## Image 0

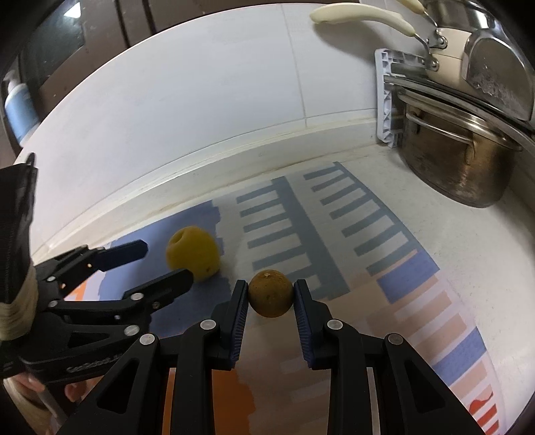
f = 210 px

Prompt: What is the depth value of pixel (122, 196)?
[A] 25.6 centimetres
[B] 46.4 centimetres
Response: A

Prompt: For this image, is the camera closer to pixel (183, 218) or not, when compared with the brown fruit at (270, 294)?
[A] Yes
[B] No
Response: B

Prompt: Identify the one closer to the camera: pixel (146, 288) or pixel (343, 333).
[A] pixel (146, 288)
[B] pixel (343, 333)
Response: B

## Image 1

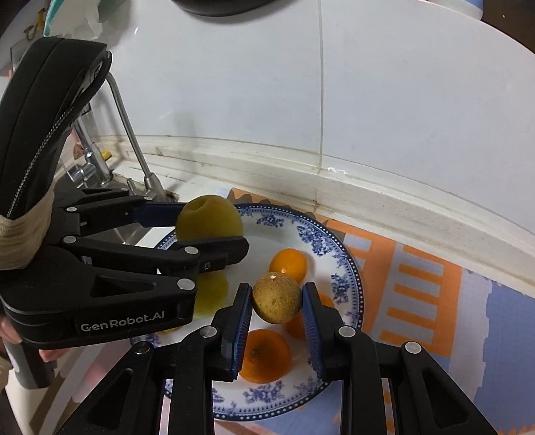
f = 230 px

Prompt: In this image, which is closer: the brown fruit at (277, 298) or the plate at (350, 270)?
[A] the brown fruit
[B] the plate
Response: A

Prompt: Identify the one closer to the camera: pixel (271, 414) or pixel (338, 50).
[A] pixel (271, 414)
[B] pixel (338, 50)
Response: A

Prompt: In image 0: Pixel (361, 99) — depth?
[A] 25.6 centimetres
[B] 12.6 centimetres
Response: A

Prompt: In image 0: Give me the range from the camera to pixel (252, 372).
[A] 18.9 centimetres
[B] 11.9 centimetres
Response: B

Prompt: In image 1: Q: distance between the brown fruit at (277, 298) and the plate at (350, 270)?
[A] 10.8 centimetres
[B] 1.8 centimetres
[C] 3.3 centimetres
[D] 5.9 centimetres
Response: A

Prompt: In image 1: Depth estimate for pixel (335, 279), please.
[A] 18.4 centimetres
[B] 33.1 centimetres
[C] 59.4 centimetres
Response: A

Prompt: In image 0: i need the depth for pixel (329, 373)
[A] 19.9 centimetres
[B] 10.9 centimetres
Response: B

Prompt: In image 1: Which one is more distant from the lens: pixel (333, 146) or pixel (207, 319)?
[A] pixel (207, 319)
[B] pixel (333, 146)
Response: B

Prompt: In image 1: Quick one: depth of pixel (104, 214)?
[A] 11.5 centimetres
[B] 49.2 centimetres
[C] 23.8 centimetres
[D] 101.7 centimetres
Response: A

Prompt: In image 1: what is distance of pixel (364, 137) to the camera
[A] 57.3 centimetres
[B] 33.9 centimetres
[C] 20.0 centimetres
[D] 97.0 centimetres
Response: C

